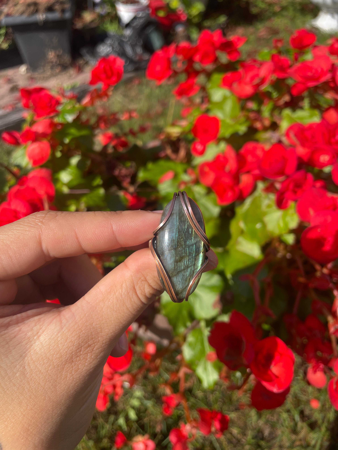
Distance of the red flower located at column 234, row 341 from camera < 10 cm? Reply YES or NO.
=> NO.
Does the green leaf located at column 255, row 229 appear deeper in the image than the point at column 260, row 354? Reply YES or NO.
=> YES.
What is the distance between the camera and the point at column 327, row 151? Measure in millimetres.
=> 259 mm.
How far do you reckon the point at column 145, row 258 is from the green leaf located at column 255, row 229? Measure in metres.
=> 0.130 m.
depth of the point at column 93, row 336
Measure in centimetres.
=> 19.8 cm.
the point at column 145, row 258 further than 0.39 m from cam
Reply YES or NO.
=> NO.
